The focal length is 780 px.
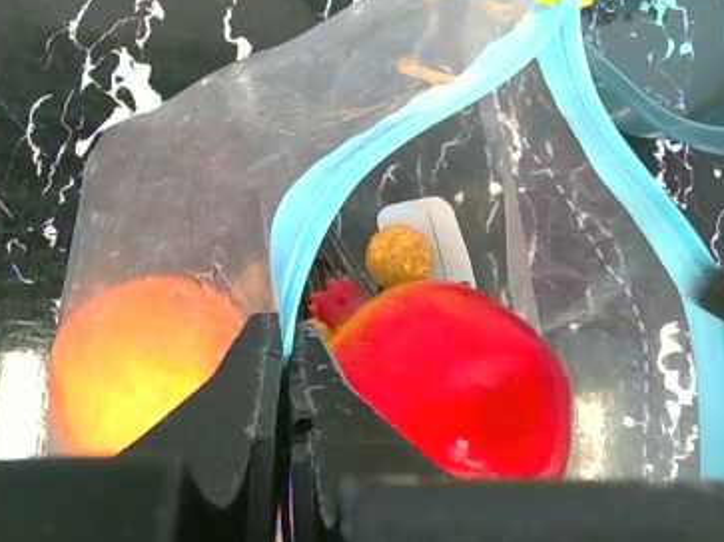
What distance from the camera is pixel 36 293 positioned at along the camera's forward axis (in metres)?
0.354

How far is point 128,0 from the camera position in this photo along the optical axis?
379mm

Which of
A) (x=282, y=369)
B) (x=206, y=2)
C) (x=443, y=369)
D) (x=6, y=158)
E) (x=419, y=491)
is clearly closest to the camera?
(x=419, y=491)

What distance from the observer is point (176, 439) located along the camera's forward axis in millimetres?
87

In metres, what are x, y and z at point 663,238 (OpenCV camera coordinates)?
(0.072, -0.008, 0.193)

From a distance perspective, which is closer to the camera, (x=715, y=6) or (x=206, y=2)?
(x=206, y=2)

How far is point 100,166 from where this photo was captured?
36.1cm

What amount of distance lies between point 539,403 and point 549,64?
0.089m

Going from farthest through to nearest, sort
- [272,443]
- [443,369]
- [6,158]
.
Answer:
[6,158], [443,369], [272,443]

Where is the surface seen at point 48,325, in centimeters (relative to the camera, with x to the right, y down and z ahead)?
(-14.7, 2.6, 35.4)

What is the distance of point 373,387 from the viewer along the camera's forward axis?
0.201m

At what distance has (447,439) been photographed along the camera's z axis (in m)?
0.199

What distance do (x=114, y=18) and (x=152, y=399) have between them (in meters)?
0.220

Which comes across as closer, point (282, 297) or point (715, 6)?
point (282, 297)

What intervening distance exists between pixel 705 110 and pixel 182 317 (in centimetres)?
33.9

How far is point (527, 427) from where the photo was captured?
0.207 metres

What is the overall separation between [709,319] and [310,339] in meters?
0.121

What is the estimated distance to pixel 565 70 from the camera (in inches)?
6.88

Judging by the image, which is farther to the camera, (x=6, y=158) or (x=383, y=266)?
(x=6, y=158)

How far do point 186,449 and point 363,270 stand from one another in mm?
204

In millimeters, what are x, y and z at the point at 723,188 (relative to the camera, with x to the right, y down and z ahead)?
(203, -47, 452)

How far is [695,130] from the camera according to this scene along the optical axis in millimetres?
358
